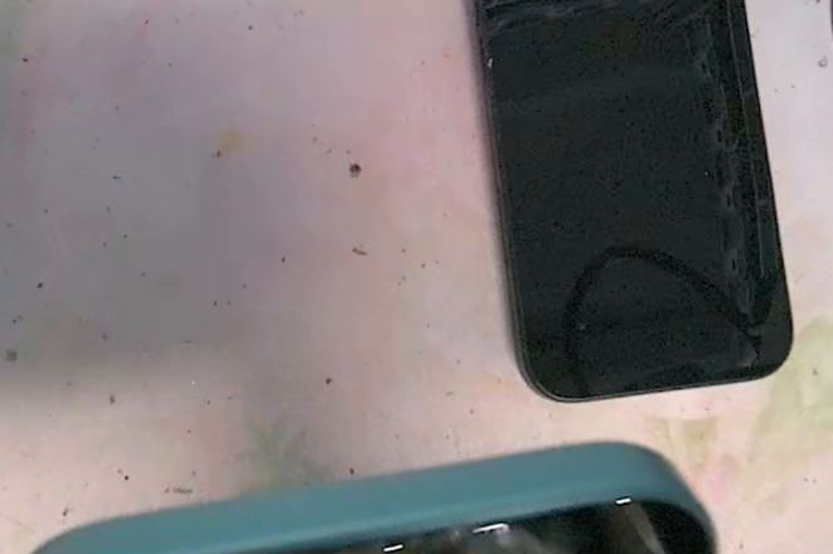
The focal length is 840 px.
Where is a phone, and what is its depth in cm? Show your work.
Location: (624, 117)
Edge pixels: (487, 110), (754, 76)
Size in pixels = √((754 - 487)² + (110 - 76)²) = 269 px
Actual size ≈ 7.3 cm
Depth = focal length × actual size / size in pixels = 840 × 7.3 / 269 = 22.8 cm
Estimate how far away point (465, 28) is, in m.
0.229
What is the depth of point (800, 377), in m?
0.226
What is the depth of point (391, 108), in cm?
22.4
